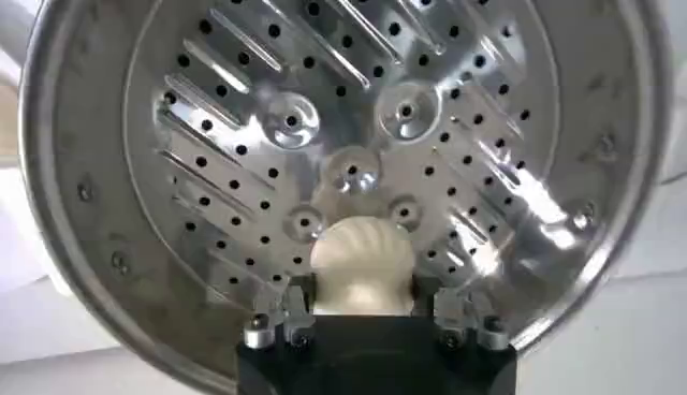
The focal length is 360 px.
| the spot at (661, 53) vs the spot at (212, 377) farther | The spot at (212, 377). |
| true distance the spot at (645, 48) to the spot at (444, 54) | 10 cm. |
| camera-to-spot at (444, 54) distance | 21 cm. |
